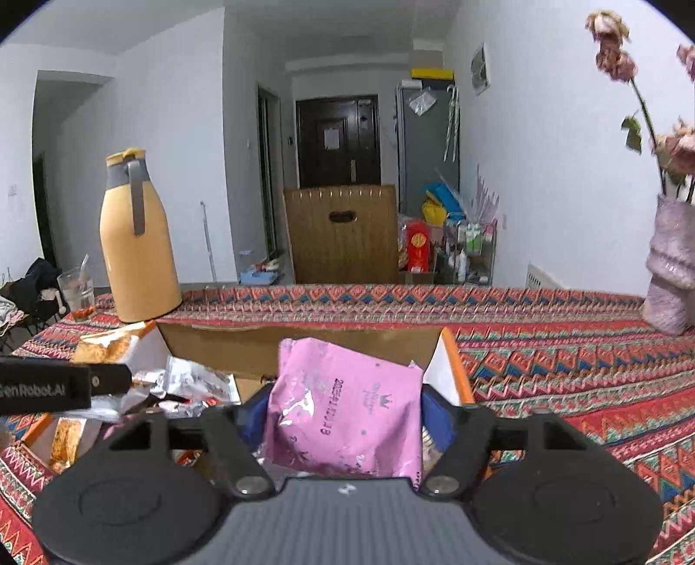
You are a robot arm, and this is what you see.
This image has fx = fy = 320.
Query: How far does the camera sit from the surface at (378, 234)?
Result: 1085 mm
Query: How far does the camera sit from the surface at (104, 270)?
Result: 2830 mm
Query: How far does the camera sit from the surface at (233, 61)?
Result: 2119 mm
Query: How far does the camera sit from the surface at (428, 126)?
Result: 2459 mm
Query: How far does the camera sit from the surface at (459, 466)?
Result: 63 mm
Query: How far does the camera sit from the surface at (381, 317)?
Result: 484 mm
